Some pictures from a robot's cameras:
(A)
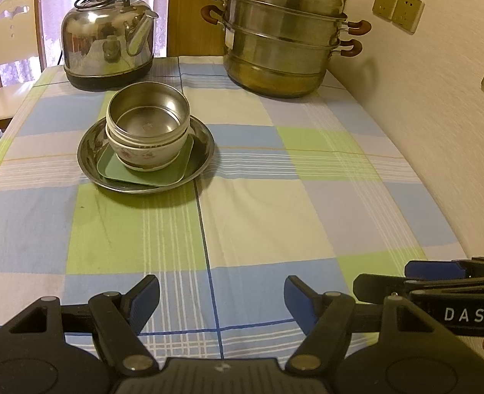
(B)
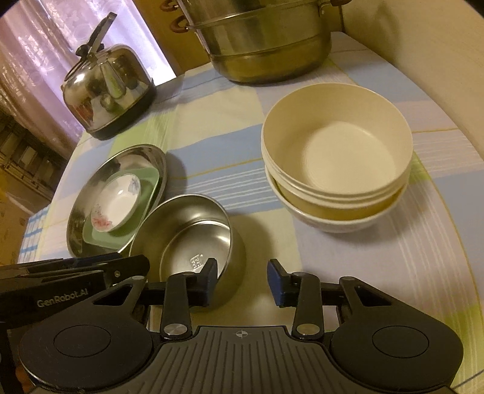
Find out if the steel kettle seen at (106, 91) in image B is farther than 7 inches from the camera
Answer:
Yes
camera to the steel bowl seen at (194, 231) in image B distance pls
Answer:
Maybe 9.9 inches.
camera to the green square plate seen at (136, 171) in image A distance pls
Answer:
It's roughly 16.1 inches from the lens.
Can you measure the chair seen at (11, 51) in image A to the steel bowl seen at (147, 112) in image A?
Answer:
I get 58.5 inches.
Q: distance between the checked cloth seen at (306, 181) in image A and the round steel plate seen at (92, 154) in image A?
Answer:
About 13.6 inches.
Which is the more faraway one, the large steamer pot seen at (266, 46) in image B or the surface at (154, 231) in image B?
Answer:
The more distant is the large steamer pot seen at (266, 46) in image B.
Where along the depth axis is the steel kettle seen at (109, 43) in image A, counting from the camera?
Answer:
About 19.6 inches from the camera.
